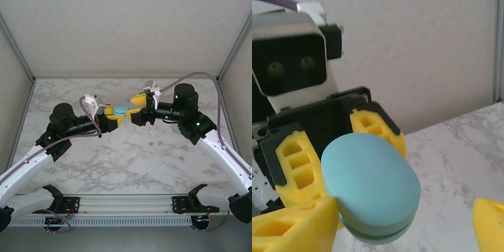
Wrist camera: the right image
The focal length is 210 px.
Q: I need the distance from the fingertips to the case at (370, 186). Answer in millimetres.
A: 18 mm
